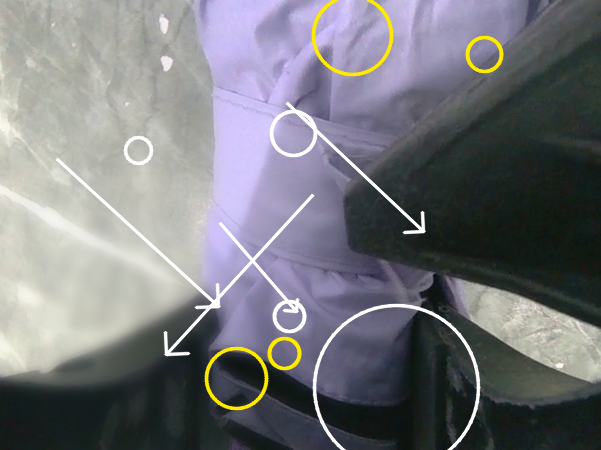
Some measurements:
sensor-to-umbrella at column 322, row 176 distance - 0.089 meters
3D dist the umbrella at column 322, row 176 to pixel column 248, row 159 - 0.016 meters
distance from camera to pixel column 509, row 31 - 0.077 meters
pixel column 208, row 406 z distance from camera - 0.096 meters
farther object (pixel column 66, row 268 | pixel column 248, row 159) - Pixel column 66, row 268
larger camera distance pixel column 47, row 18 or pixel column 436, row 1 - Pixel column 47, row 18
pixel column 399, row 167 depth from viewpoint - 0.065 meters
